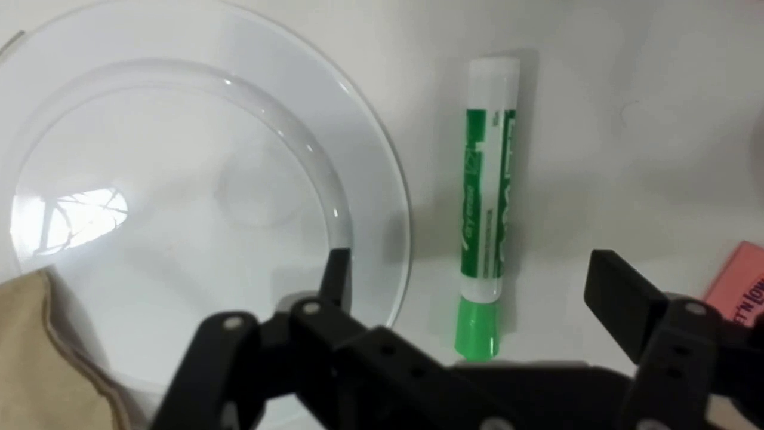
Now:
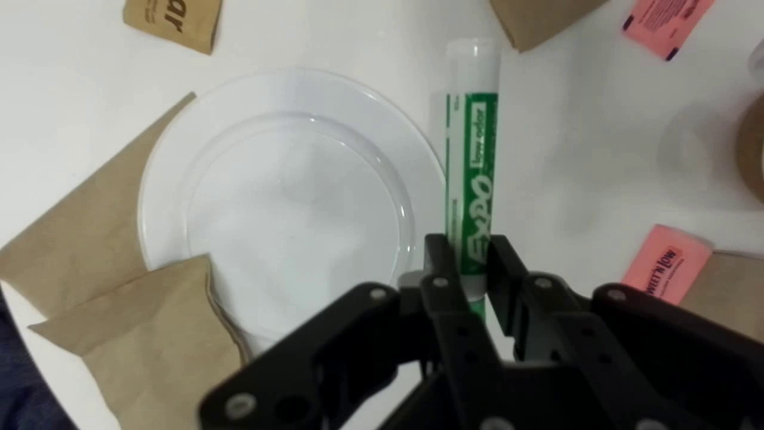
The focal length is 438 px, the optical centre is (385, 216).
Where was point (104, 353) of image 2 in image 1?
out of view
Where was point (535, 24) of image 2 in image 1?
out of view
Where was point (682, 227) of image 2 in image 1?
out of view
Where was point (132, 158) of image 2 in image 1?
out of view
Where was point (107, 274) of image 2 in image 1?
out of view
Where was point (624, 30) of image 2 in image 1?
out of view
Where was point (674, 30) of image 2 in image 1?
out of view
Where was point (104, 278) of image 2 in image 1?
out of view
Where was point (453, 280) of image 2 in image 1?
on the gripper
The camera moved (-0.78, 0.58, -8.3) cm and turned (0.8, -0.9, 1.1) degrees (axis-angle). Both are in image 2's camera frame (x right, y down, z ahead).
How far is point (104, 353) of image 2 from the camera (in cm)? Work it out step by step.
Match in image 1: out of view, so can't triangulate
Depth by eye: about 26.9 cm
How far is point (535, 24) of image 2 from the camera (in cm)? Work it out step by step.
Match in image 1: out of view, so can't triangulate
Depth by eye: about 23.7 cm
